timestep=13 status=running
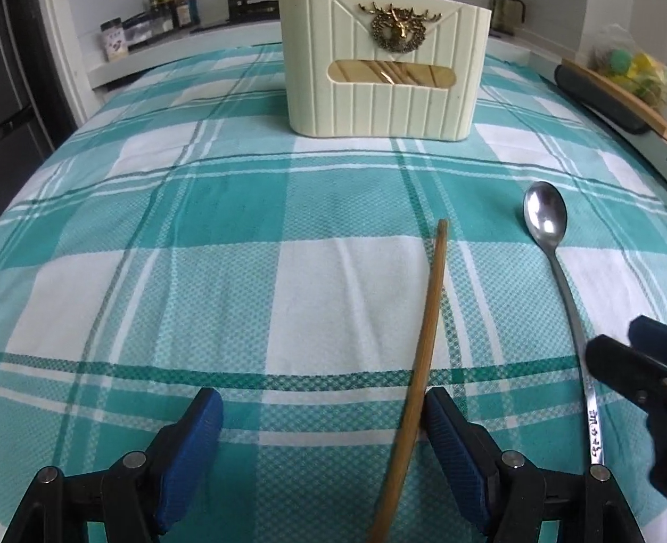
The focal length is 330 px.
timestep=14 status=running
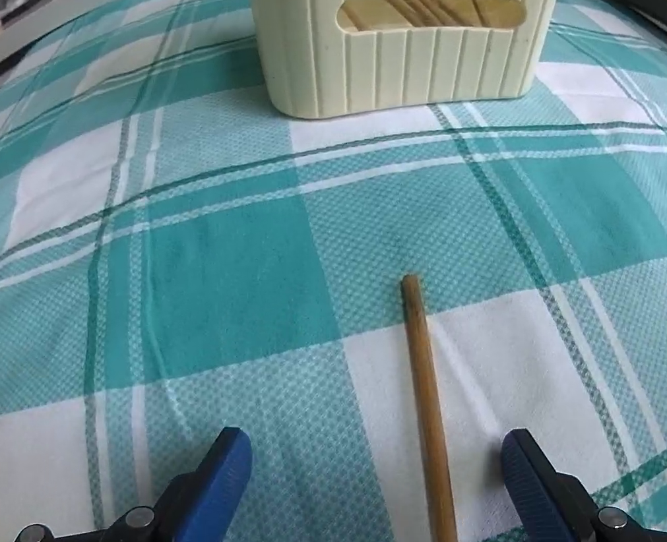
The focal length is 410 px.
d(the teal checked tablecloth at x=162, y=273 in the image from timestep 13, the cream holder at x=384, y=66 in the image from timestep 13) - 202 millimetres.
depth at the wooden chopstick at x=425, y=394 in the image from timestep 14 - 117 millimetres.
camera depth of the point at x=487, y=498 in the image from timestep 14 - 97 millimetres.
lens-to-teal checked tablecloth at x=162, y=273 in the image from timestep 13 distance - 157 millimetres.
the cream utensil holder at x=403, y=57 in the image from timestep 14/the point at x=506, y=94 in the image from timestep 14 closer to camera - The cream utensil holder at x=403, y=57 in the image from timestep 14.
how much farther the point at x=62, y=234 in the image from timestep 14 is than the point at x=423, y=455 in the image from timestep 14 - 65 millimetres.
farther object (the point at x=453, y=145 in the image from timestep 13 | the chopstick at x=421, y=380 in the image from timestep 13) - The point at x=453, y=145 in the image from timestep 13.
